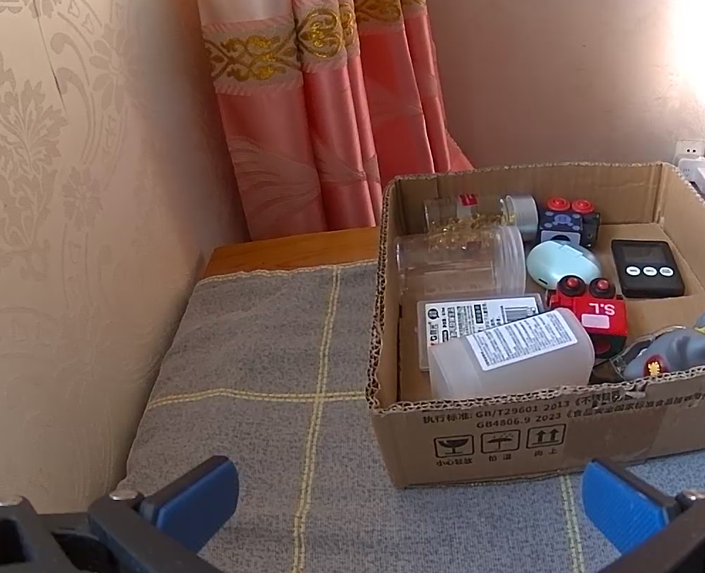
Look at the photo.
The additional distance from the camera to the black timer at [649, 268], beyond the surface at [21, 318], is 89 millimetres.
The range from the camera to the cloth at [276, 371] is 384 millimetres.
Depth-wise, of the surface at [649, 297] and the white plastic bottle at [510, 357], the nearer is the white plastic bottle at [510, 357].
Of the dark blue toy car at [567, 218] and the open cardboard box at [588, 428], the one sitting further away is the dark blue toy car.
